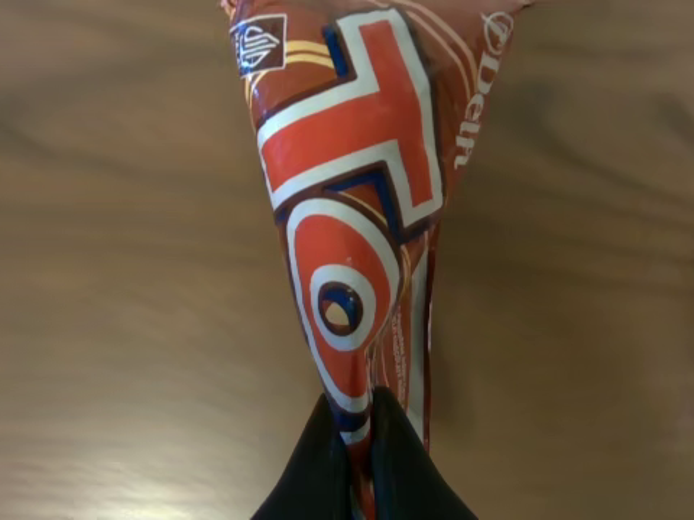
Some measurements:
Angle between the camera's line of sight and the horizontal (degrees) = 83
